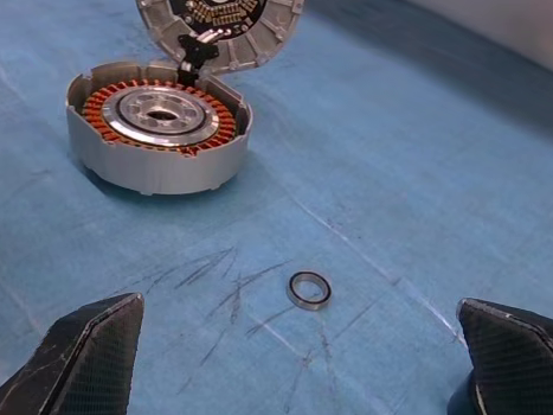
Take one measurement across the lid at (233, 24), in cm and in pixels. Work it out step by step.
Physical size ≈ 8.3 cm
Endpoints: (146, 24), (295, 24)
Size in pixels = 295 − 146 = 149 px
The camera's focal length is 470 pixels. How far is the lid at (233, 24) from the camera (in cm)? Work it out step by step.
Distance from the camera = focal length × physical size ÷ size in pixels = 470 × 8.3 ÷ 149 = 26.2 cm
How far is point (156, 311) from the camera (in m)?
0.184
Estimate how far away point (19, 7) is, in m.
0.355
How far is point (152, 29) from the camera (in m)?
0.258
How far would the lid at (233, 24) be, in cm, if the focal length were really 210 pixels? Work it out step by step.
Distance from the camera = focal length × physical size ÷ size in pixels = 210 × 8.3 ÷ 149 = 11.7 cm
